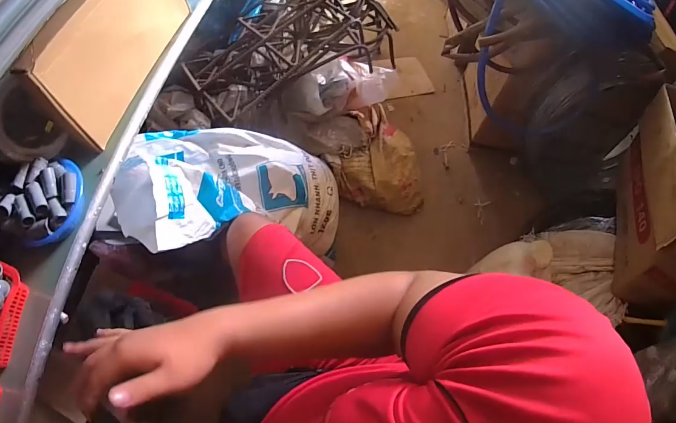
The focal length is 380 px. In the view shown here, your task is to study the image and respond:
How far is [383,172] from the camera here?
4.147 feet

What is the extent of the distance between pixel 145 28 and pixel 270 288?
59.1 centimetres

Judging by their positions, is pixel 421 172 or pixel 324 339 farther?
pixel 421 172

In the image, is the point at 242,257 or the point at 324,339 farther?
the point at 242,257

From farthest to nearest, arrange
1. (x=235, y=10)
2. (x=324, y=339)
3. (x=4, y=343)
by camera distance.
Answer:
1. (x=235, y=10)
2. (x=4, y=343)
3. (x=324, y=339)

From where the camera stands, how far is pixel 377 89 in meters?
1.278

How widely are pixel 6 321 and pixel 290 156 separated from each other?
82.1cm

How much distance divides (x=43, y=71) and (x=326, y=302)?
1.762 feet

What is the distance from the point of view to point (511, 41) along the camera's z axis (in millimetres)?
840

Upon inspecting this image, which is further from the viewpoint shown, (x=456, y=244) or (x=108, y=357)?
(x=456, y=244)

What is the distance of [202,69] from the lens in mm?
1117

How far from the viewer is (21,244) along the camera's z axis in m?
0.478

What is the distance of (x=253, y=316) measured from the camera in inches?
13.45

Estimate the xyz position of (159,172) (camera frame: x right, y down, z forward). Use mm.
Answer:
(-336, -69, 647)

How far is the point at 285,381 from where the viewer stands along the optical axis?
50.5 centimetres

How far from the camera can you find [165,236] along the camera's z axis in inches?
24.86

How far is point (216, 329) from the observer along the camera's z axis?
0.325 m

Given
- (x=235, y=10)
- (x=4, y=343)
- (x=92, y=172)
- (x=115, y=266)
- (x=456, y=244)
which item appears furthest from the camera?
(x=456, y=244)

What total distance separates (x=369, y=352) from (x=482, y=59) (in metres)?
0.790

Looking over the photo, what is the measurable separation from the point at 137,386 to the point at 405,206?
113.2 cm

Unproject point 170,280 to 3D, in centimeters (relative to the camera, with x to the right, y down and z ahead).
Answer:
(-54.8, 24.3, 115.0)

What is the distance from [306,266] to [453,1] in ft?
3.108

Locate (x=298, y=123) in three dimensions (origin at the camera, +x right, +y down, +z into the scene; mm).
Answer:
(-133, -305, 1272)
